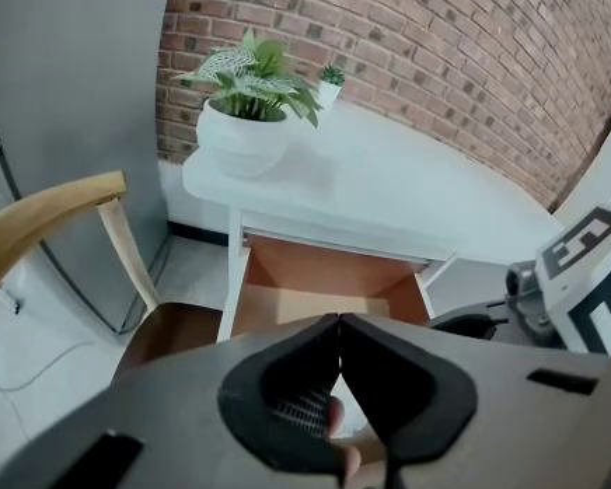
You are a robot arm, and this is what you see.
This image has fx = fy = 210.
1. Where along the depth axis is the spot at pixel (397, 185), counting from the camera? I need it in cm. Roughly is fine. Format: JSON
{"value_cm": 21}
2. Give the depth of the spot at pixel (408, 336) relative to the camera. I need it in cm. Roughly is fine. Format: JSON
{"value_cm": 8}
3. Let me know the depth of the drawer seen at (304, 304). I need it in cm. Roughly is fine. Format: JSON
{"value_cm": 37}
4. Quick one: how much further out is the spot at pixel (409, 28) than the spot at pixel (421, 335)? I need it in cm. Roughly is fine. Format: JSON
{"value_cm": 31}
